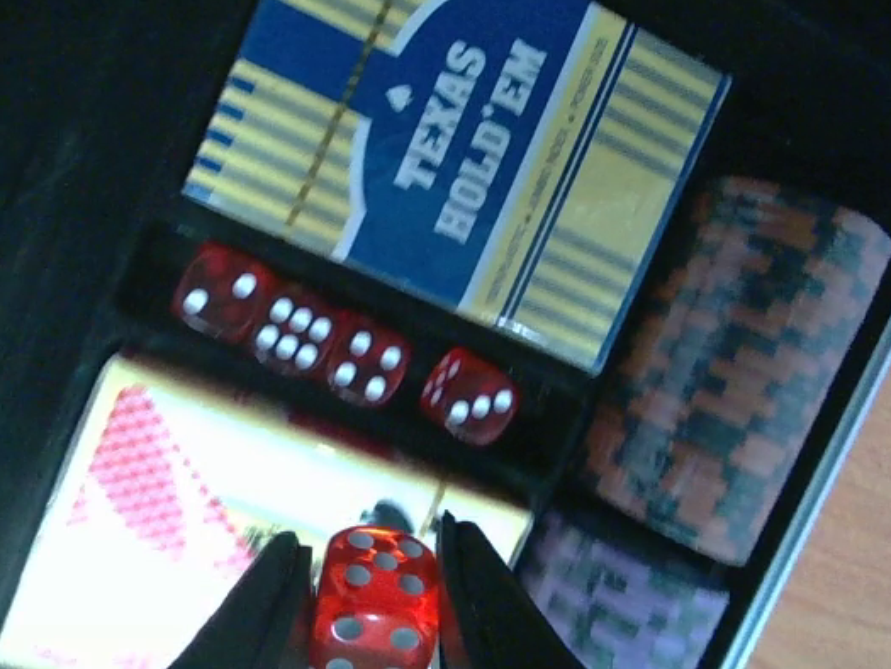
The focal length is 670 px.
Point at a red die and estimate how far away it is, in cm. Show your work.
Pixel: (375, 618)
Edges: (317, 601), (439, 620)
Apparent span = √((439 − 317)² + (620 − 601)²) = 123 px
Physical span ≈ 1.5 cm
Depth = focal length × physical span / apparent span = 670 × 1.5 / 123 = 8.2 cm
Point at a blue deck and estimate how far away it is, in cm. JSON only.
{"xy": [474, 140], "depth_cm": 12.6}
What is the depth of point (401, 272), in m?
0.128
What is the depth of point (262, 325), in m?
0.129
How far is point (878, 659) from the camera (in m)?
0.192
